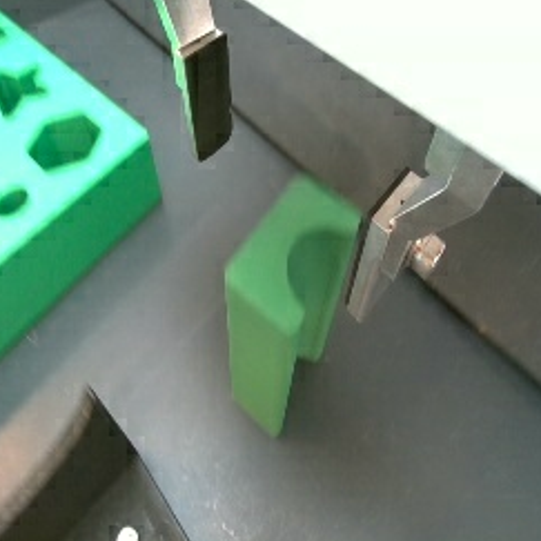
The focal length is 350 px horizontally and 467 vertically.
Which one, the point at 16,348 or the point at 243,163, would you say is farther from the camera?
the point at 243,163

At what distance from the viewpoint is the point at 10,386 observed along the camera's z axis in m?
0.22

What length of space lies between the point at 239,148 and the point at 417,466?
0.805 ft

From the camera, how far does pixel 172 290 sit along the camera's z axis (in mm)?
257

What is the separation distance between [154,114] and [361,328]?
25.8 centimetres

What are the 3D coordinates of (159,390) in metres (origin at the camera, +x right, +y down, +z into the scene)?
(-0.072, 0.059, 0.223)

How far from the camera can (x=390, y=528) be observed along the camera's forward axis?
0.19 metres

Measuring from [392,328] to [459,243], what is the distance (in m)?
0.07

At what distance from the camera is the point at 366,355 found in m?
0.24

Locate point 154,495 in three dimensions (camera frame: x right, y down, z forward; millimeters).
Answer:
(-64, 93, 188)

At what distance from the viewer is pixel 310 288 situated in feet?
0.61

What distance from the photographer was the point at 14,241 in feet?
0.69

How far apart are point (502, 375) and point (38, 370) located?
0.31m

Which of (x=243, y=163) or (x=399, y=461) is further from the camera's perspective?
(x=243, y=163)

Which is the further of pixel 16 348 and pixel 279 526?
pixel 16 348

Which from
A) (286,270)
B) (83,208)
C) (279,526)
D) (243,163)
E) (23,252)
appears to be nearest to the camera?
(286,270)

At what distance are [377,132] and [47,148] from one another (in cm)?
26.0

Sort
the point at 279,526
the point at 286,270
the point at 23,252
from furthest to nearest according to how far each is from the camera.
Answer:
1. the point at 23,252
2. the point at 279,526
3. the point at 286,270

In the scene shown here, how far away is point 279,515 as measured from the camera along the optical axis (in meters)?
0.19

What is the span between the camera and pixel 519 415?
225 millimetres

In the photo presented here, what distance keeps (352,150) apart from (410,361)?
134 millimetres

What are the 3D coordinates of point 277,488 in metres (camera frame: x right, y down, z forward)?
(0.004, 0.095, 0.200)

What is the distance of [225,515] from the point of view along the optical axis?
0.19 m
